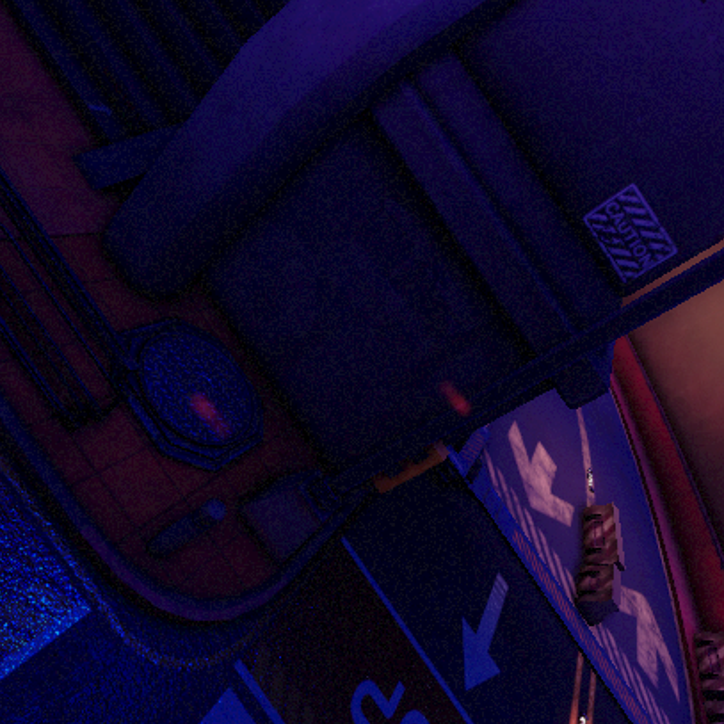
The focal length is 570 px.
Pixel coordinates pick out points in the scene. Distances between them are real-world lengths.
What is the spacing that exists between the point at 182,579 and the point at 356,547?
3142 mm

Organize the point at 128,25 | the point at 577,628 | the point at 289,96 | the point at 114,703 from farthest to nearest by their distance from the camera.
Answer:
the point at 577,628 → the point at 128,25 → the point at 289,96 → the point at 114,703

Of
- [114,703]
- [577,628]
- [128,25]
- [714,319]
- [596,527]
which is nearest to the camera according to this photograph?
[114,703]

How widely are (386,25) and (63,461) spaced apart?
5.23 meters

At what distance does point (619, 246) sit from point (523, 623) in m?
7.45

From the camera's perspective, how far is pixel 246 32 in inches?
411

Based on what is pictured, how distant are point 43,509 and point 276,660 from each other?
299 cm

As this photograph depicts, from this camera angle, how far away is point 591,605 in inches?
492

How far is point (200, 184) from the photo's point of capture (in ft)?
21.5

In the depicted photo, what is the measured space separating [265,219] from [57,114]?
3.32m

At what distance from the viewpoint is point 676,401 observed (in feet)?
92.9

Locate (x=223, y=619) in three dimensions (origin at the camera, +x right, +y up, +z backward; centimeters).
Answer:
(-145, -271, -572)

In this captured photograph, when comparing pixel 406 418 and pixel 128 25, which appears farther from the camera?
pixel 128 25

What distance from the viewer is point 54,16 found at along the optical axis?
29.8ft

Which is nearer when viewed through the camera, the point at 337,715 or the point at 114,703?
the point at 114,703

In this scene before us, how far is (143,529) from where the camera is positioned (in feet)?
18.4

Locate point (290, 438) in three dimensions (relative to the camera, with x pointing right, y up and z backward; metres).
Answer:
(-1.03, -1.13, -8.10)

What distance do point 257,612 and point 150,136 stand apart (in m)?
6.76

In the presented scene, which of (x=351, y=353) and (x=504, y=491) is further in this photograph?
(x=504, y=491)

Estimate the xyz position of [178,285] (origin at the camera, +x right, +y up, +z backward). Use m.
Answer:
(-2.43, 0.98, -7.57)

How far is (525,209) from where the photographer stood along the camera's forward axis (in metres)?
6.63

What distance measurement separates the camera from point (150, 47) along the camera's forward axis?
30.4 feet

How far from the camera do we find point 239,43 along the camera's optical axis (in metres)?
10.1
